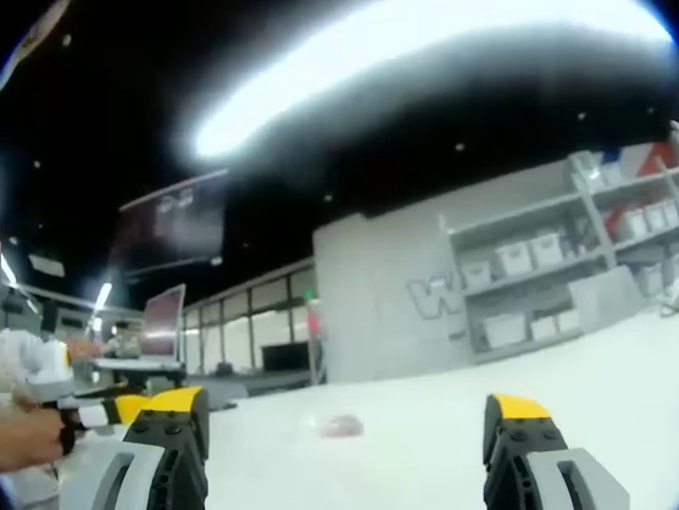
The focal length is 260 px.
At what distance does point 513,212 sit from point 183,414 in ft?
8.201

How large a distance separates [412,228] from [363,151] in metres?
1.157

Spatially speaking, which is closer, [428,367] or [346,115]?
[346,115]

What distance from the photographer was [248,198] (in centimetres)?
290.8

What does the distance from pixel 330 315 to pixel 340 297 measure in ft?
0.816

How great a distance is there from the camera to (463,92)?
1.720m

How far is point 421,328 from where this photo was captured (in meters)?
2.643

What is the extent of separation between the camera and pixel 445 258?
2.760 meters

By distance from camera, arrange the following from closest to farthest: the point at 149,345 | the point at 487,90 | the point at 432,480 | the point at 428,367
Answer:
the point at 432,480 → the point at 149,345 → the point at 487,90 → the point at 428,367

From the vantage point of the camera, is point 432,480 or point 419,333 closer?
point 432,480

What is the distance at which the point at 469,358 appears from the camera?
7.433 feet

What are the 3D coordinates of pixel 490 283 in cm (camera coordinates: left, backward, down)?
(-125.0, -188.0, 21.5)

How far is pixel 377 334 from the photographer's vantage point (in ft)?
9.038

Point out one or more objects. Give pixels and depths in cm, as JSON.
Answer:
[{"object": "bag", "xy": [341, 426], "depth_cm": 34.9}]

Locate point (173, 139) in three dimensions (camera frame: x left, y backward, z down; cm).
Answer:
(156.2, -192.4, -113.6)

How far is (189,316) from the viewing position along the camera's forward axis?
4.928 metres

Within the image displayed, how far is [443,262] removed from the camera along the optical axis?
2.759 metres

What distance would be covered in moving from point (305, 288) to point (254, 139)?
2.603 metres
